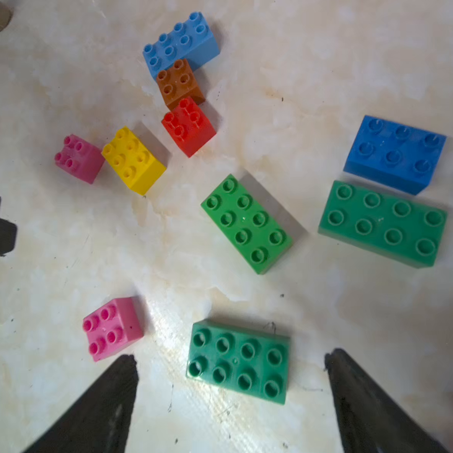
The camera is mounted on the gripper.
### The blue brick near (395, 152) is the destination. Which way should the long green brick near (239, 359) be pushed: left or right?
right

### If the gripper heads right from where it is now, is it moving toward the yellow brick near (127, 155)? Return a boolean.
false

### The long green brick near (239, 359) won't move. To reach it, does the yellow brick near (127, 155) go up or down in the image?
down

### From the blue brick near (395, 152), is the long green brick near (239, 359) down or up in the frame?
down

